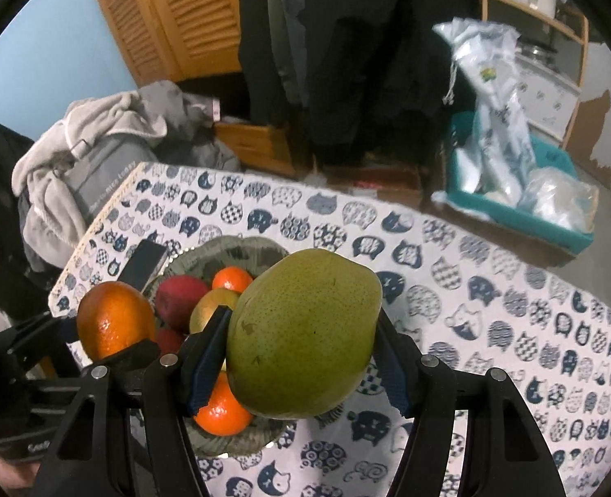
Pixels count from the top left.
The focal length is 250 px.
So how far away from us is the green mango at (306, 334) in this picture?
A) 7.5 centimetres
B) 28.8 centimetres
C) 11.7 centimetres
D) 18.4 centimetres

A)

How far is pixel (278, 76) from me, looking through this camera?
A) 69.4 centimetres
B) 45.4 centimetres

B)

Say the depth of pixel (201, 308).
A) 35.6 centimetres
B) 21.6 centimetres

B)

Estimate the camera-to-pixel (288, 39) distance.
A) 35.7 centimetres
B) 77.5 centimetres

A)

